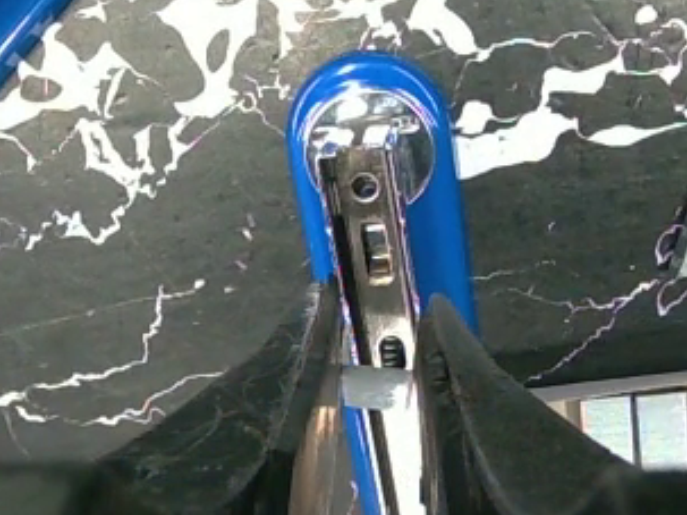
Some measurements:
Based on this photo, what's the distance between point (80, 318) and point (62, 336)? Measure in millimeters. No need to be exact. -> 7 millimeters
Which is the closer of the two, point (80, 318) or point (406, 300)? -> point (406, 300)
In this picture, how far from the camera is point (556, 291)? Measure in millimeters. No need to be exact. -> 209 millimeters
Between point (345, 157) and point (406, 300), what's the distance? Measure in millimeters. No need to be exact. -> 30 millimeters
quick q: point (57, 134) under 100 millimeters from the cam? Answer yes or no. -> no
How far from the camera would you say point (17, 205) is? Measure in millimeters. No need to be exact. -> 215 millimeters
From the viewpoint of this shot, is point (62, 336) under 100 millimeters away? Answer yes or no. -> no
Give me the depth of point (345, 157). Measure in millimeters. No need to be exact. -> 170 millimeters
